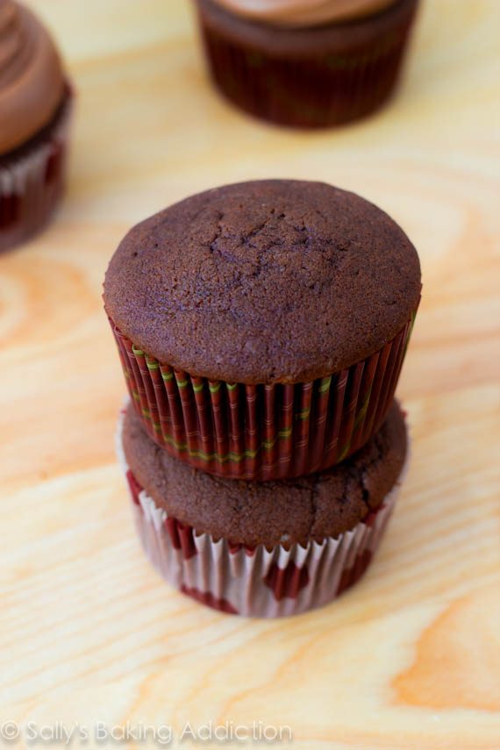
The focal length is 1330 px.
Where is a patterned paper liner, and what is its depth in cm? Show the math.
Location: (261, 415)
Opposite edges: (140, 415), (385, 412)
Size in pixels = √((385 − 140)² + (415 − 412)²) = 245 px
Actual size ≈ 5.5 cm
Distance from the camera = focal length × actual size ÷ size in pixels = 1330 × 5.5 ÷ 245 = 29.9 cm
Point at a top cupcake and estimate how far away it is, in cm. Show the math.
Location: (265, 282)
Opposite edges: (104, 290), (417, 275)
Size in pixels = √((417 − 104)² + (290 − 275)²) = 313 px
Actual size ≈ 6.9 cm
Distance from the camera = focal length × actual size ÷ size in pixels = 1330 × 6.9 ÷ 313 = 29.3 cm
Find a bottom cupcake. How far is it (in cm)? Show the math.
Location: (262, 523)
Opposite edges: (136, 523), (389, 517)
Size in pixels = √((389 − 136)² + (523 − 517)²) = 253 px
Actual size ≈ 6.3 cm
Distance from the camera = focal length × actual size ÷ size in pixels = 1330 × 6.3 ÷ 253 = 33.1 cm
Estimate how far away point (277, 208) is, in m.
0.30
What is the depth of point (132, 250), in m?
0.30
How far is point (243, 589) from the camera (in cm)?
33.8
